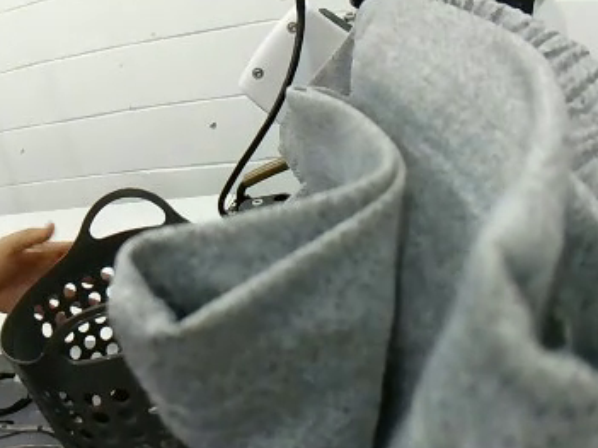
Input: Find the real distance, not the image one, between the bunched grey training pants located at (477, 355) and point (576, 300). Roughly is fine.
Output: 0.02 meters
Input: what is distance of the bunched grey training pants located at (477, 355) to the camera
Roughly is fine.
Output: 0.06 meters
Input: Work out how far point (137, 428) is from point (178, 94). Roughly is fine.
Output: 1.35 meters
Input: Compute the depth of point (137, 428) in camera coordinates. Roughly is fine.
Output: 0.45 meters
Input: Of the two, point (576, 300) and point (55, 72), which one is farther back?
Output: Point (55, 72)
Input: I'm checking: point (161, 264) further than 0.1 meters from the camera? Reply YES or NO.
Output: NO
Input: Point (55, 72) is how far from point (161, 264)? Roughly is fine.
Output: 1.84 meters
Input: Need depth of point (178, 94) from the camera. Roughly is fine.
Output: 1.67 meters
